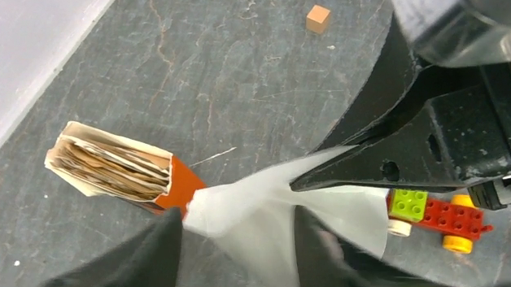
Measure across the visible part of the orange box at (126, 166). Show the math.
True size ≈ 6.0 cm
Endpoints: (117, 197), (135, 141)
Size in the image = √((135 - 117)² + (197 - 141)²) = 59 px
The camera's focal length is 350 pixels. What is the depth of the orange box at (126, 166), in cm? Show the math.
Depth = focal length · true size / size in the image = 350 · 6.0 / 59 = 35.6 cm
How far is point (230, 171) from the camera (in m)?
0.472
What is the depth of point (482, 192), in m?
0.129
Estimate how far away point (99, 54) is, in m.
0.570
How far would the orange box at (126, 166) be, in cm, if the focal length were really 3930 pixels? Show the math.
Depth = focal length · true size / size in the image = 3930 · 6.0 / 59 = 399.7 cm
